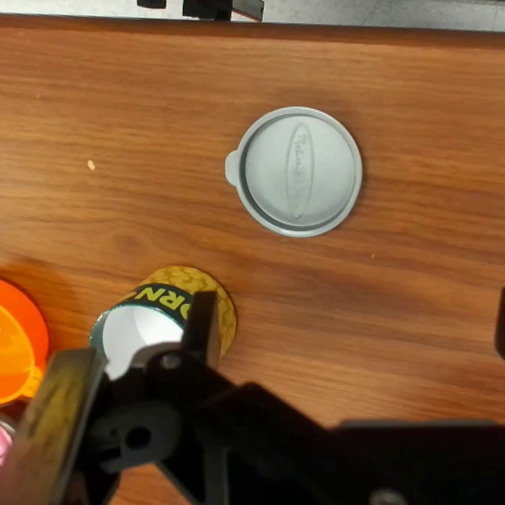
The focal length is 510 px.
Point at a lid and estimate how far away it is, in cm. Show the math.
Position in the image: (294, 163)
Edge pixels: (246, 131), (349, 210)
Apparent span = √((349 − 246)² + (210 − 131)²) = 130 px
Real span ≈ 6.5 cm
Distance = focal length × real span / apparent span = 510 × 6.5 / 130 = 25.5 cm
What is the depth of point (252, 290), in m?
0.293
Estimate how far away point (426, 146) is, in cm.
24.4
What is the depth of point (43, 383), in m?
0.106
